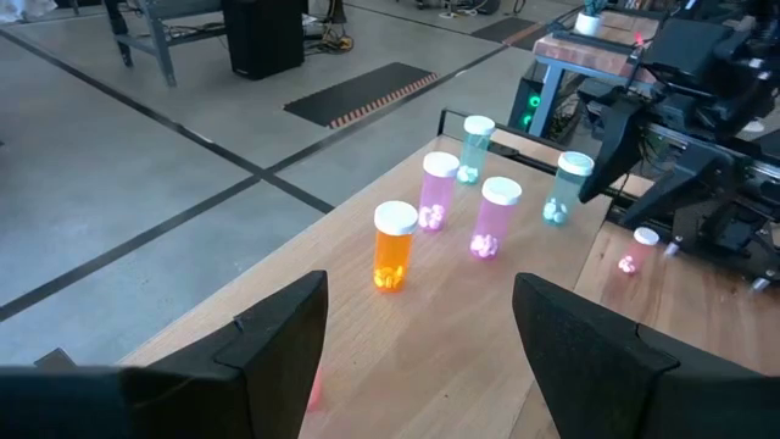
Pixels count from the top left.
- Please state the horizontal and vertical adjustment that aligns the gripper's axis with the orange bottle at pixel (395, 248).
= 9 mm to the left, 44 mm down
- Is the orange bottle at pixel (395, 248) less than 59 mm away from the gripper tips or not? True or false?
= false
